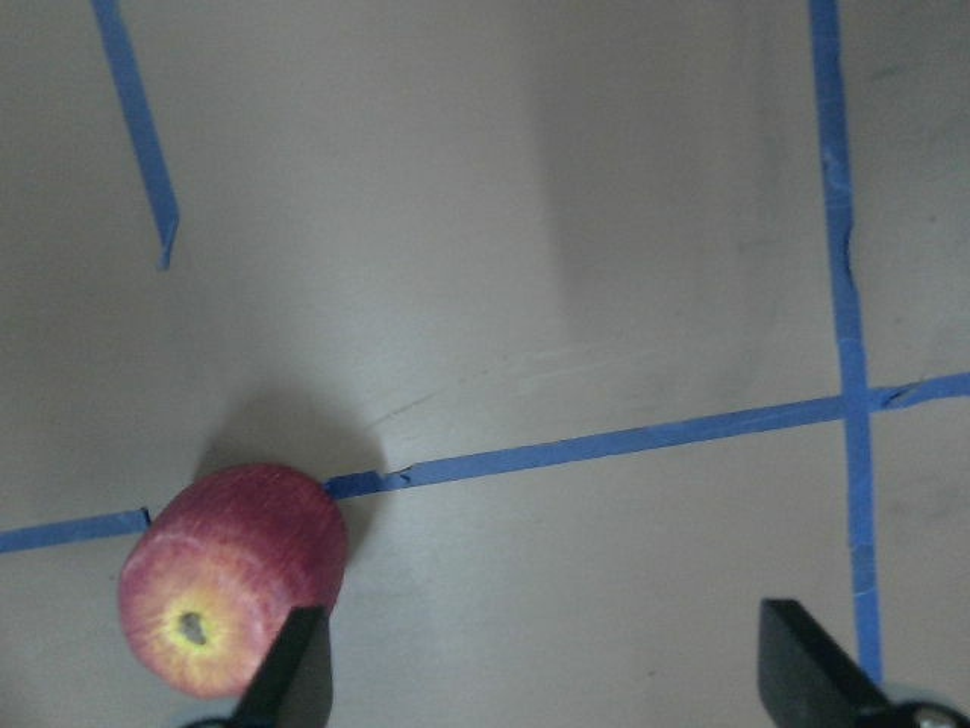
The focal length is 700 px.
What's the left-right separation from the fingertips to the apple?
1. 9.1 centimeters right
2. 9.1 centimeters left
2
